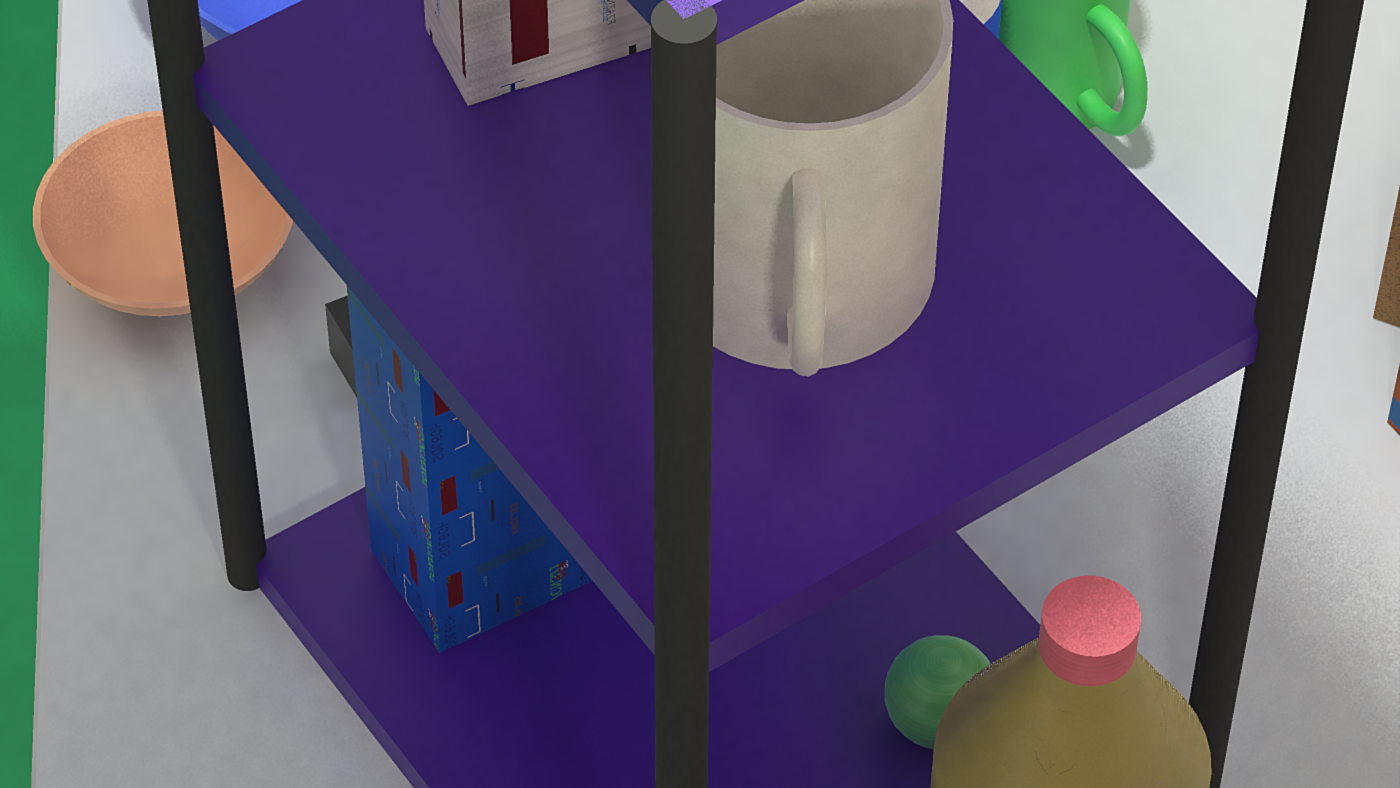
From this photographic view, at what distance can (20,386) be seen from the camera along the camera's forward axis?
2649 mm

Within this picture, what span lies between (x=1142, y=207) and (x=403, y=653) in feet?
1.26

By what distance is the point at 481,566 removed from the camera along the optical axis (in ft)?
5.31

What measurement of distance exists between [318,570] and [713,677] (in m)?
0.16

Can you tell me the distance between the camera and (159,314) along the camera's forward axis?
1741mm

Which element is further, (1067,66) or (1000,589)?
(1067,66)

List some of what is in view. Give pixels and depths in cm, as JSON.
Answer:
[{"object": "ball", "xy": [928, 683], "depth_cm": 159.0}, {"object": "mug", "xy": [828, 190], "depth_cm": 130.5}]

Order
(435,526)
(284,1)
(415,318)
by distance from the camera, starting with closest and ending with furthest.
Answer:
(415,318), (435,526), (284,1)

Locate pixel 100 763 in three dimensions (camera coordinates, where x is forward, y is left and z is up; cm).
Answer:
(163.3, 22.8, -14.1)

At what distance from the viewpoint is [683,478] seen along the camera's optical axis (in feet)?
4.00

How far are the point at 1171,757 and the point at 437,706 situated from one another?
0.39 meters

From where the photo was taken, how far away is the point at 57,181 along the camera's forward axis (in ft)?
5.84

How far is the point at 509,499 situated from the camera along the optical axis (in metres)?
1.60

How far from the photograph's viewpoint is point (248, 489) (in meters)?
1.63

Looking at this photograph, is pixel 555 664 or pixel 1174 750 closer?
pixel 1174 750

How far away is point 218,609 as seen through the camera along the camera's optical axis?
167.8 centimetres

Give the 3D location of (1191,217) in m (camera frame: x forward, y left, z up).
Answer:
(1.805, -0.207, 0.074)

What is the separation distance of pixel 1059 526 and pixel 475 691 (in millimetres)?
247
